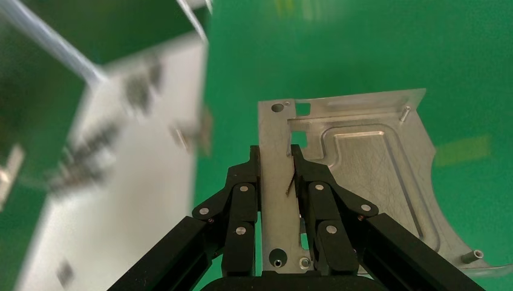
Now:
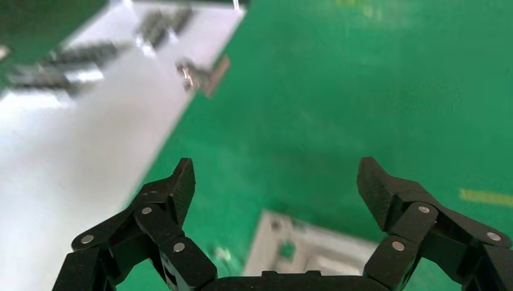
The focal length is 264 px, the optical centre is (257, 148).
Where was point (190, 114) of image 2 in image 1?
[201, 175]
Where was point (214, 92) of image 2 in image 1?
[212, 148]
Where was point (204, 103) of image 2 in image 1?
[208, 161]
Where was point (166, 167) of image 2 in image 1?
hidden
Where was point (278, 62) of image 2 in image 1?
[253, 99]
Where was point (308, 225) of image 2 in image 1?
hidden
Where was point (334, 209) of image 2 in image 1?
hidden
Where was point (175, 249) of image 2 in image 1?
on the gripper
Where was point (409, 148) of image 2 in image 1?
hidden
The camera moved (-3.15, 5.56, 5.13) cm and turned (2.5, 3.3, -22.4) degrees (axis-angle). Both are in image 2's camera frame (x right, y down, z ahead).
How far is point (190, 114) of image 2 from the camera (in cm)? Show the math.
In image 1: (201, 175)
Lens distortion: small
With the camera's turn undone = (201, 175) rotated by (-2.5, -3.3, 22.4) degrees = (177, 160)
Disparity in y = 160 − 114 = 46 px
Pixels from centre = 160 − 148 = 12 px
Depth = (focal length × move down − pixels from centre × move ahead) ÷ disparity = (264 × 5.56 − 12 × 5.13) ÷ 46 = (1467.84 − 61.56) ÷ 46 = 1406.28 ÷ 46 = 30.6 cm
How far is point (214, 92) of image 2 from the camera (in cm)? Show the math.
In image 1: (212, 148)
Lens distortion: small
With the camera's turn undone = (212, 148) rotated by (-2.5, -3.3, 22.4) degrees = (198, 139)
Disparity in y = 139 − 92 = 47 px
Pixels from centre = 139 − 148 = -9 px
Depth = (focal length × move down − pixels from centre × move ahead) ÷ disparity = (264 × 5.56 − (-9) × 5.13) ÷ 47 = (1467.84 − (-46.17)) ÷ 47 = 1514.01 ÷ 47 = 32.2 cm
